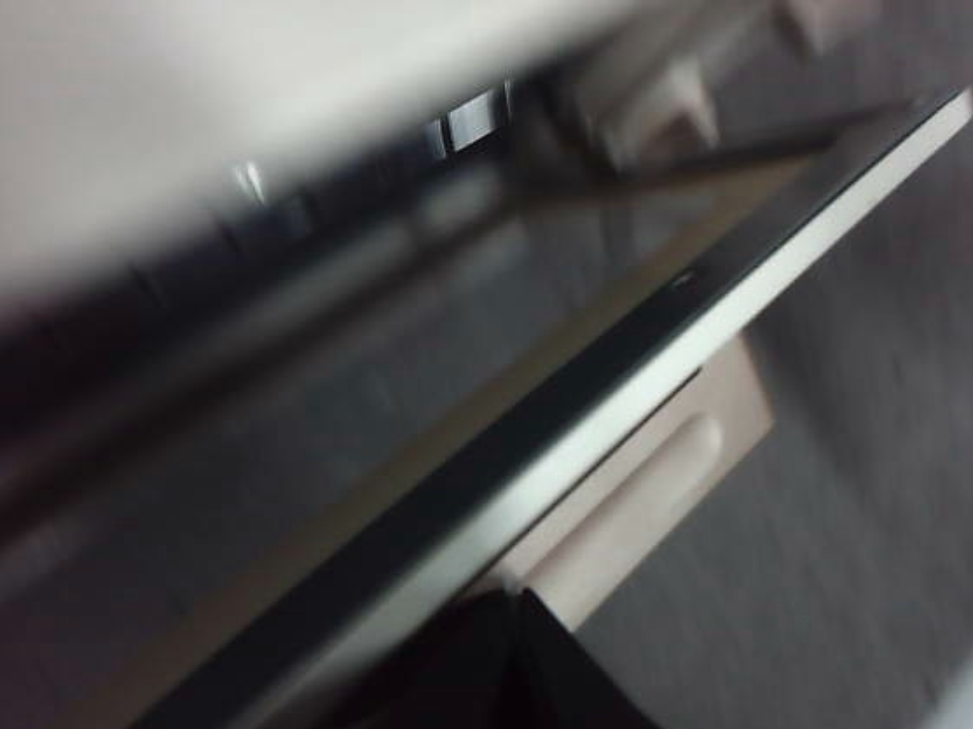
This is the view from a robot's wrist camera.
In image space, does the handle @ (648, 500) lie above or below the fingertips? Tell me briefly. The handle @ (648, 500) appears above the fingertips in the 2D image.
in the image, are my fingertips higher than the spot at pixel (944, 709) Yes.
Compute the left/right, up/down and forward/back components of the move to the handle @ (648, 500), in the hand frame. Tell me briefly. Estimate: 2.5 centimeters right, 0.3 centimeters up and 3.2 centimeters forward.
